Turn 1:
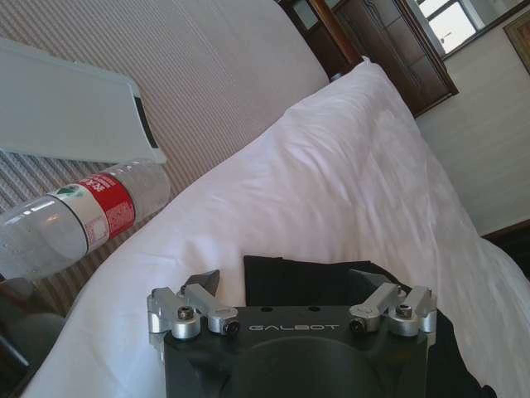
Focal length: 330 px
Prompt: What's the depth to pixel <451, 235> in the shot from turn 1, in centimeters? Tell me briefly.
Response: Roughly 84.6 cm.

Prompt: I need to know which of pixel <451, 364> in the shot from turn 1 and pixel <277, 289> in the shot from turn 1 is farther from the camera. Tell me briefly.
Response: My answer is pixel <451, 364> in the shot from turn 1.

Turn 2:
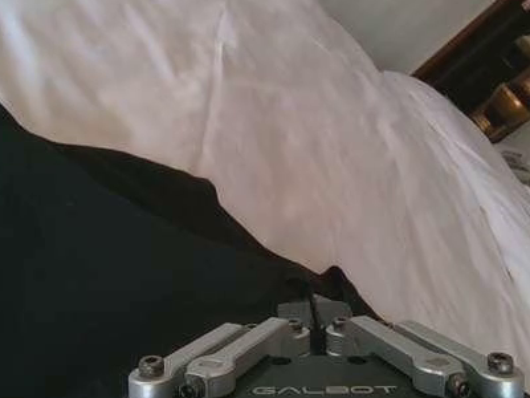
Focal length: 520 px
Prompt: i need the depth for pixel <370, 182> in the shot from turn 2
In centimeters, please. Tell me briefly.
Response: Somewhere near 73.1 cm.

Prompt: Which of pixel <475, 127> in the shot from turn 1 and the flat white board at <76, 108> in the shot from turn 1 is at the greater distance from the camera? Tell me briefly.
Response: The more distant is pixel <475, 127> in the shot from turn 1.

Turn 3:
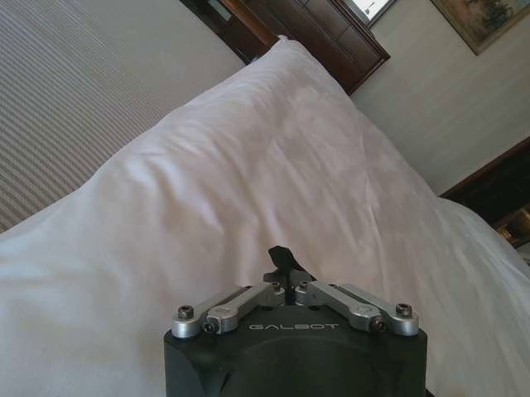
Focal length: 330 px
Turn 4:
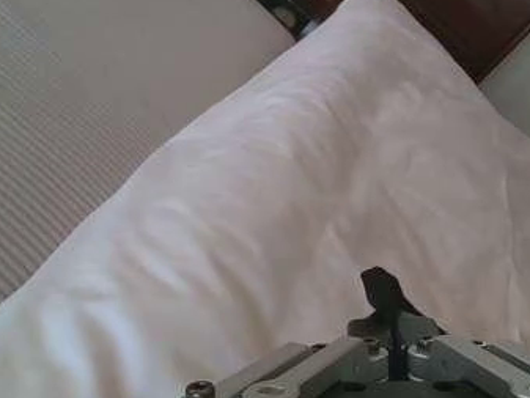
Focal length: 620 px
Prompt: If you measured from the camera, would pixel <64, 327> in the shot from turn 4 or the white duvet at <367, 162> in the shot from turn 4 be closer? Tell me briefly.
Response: Pixel <64, 327> in the shot from turn 4 is closer.

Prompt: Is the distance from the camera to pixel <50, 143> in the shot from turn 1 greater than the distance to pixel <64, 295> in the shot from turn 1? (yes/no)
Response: yes

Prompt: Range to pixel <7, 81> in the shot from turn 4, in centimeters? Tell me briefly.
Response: 66.2 cm or so.

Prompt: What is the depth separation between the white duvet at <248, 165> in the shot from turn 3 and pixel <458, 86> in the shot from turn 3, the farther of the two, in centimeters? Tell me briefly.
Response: 260.2 cm, approximately.

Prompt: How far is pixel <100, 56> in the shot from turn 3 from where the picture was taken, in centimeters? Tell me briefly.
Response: Looks like 62.4 cm.

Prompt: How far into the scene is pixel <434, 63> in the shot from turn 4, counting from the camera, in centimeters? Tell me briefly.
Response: Its depth is about 115.1 cm.

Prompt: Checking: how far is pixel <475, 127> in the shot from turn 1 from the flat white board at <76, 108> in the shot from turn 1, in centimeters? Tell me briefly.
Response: It's about 352.6 cm.

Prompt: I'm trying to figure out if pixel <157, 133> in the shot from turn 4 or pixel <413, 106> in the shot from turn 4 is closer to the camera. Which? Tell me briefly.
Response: That would be pixel <157, 133> in the shot from turn 4.

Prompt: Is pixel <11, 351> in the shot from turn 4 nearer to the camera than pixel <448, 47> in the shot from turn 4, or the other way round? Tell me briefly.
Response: Pixel <11, 351> in the shot from turn 4 is closer to the camera.

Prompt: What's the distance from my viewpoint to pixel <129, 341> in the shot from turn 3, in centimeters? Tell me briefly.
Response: Depth: 16.9 cm.

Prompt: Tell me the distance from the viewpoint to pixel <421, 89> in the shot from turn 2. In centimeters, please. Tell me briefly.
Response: Depth: 166.7 cm.

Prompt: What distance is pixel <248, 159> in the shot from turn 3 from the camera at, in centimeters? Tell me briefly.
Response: About 39.3 cm from the camera.

